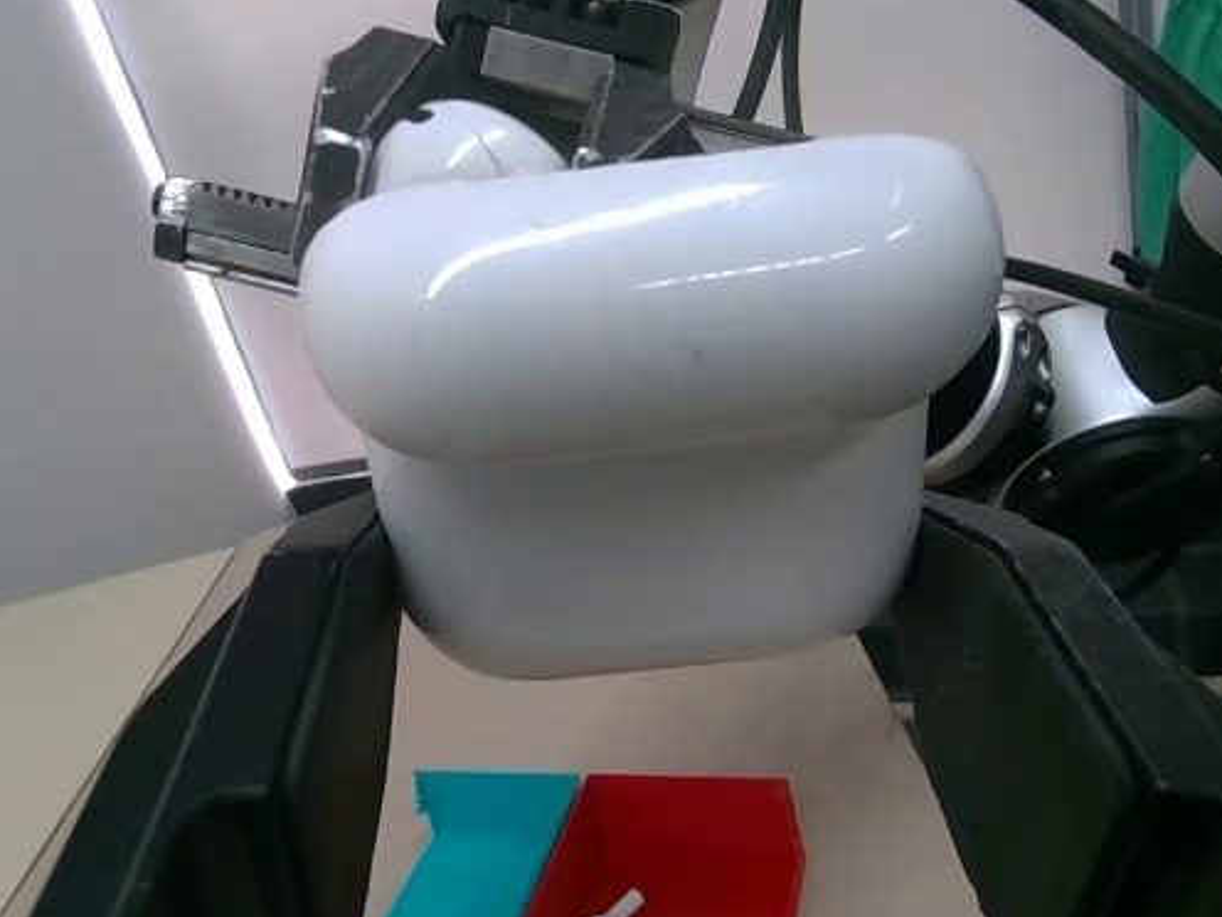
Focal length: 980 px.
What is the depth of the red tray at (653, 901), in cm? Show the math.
Real size ≈ 8.3 cm
Edge pixels: (532, 897), (796, 907)
Apparent size = √((796 - 532)² + (907 - 897)²) = 264 px
Depth = focal length · real size / apparent size = 980 · 8.3 / 264 = 30.8 cm
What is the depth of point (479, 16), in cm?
14.6
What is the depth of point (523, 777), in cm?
34.9
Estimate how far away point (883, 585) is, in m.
0.089
